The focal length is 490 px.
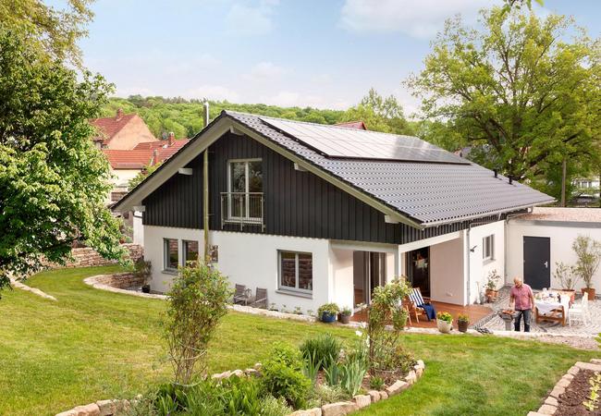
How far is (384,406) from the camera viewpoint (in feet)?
22.5

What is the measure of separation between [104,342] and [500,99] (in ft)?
116

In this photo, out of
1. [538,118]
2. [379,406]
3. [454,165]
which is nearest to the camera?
[379,406]

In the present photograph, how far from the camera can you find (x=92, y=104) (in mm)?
7637

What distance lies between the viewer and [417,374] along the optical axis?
26.6ft

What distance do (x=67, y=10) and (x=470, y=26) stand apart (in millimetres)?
31714

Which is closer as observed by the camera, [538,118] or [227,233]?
[227,233]

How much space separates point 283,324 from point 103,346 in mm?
4460

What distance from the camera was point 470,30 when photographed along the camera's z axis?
39406 mm

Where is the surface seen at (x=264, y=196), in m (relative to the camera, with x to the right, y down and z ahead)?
(-1.15, -0.37, 15.91)

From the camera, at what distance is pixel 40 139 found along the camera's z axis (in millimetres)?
7211

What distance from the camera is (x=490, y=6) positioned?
1555 inches

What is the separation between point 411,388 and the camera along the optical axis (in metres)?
7.60

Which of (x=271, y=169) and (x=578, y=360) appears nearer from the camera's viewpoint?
(x=578, y=360)

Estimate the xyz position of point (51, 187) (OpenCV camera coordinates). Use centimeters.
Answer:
(-309, -26, 610)

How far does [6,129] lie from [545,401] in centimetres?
856

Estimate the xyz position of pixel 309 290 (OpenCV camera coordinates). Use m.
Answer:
(0.27, 2.52, 14.96)

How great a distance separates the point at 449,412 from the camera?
679cm

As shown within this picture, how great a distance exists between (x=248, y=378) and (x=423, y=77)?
3816cm

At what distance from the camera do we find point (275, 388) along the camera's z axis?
21.5 feet

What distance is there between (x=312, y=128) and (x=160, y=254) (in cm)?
790

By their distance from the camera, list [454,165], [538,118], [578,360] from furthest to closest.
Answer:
[538,118] > [454,165] > [578,360]
